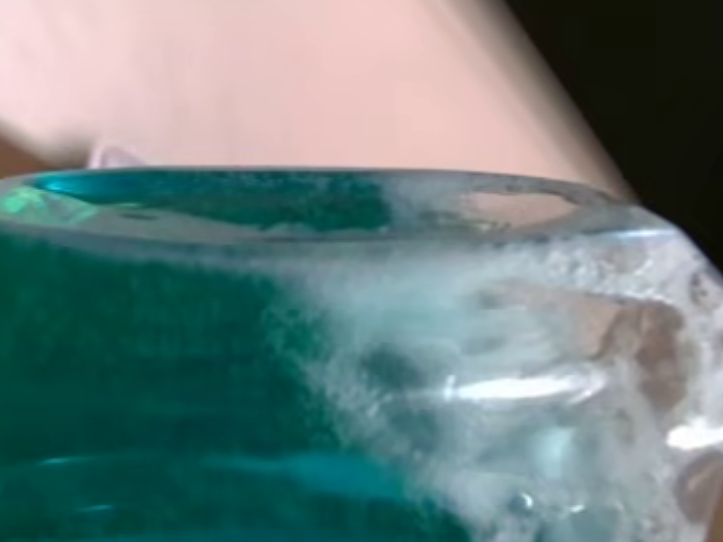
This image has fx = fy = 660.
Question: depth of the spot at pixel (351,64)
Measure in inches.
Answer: 22.3 inches.

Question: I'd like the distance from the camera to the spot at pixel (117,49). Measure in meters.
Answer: 0.514 meters.

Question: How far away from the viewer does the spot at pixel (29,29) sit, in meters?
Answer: 0.485 meters.

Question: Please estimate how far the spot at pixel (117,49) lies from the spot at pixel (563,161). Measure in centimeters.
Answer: 45.6 centimeters.

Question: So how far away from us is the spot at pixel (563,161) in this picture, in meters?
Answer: 0.720 meters.

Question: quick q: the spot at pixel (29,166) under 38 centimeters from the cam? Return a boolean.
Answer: False

